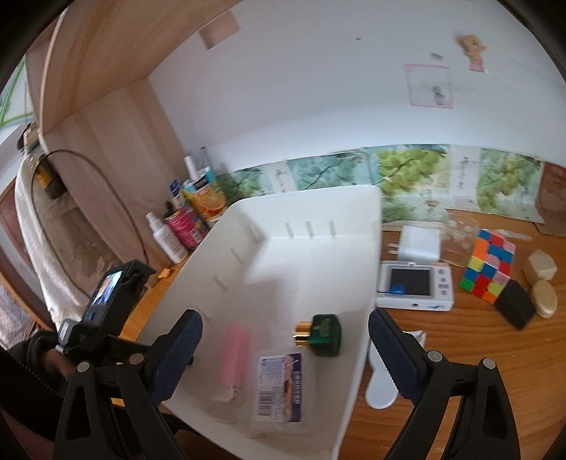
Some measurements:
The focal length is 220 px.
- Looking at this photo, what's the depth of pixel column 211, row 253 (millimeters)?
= 329
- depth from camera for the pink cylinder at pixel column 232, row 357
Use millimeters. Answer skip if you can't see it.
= 239
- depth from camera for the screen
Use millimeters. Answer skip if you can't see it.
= 208
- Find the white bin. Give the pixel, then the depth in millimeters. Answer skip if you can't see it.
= column 318, row 212, 325 millimeters
